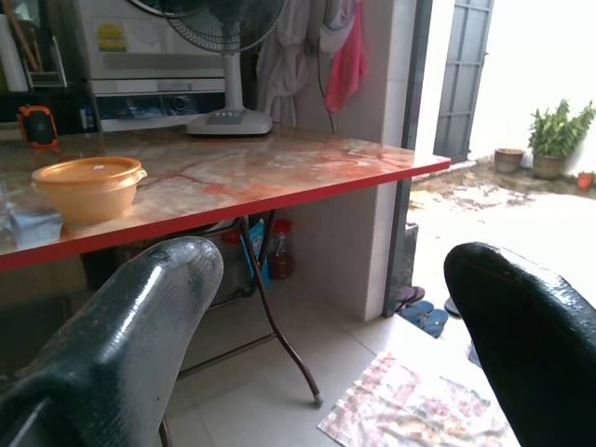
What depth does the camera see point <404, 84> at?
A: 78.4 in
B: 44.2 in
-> B
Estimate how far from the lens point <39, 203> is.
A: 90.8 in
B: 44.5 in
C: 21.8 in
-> C
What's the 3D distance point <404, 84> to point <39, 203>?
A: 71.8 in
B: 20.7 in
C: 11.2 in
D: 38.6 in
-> D
